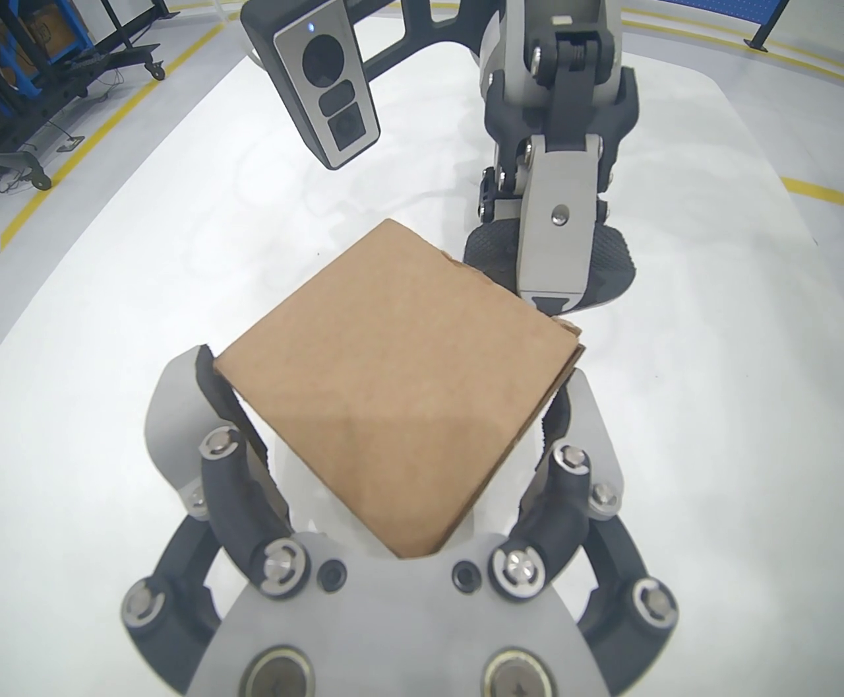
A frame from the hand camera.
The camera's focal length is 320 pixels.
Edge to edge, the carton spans 8.3 cm.
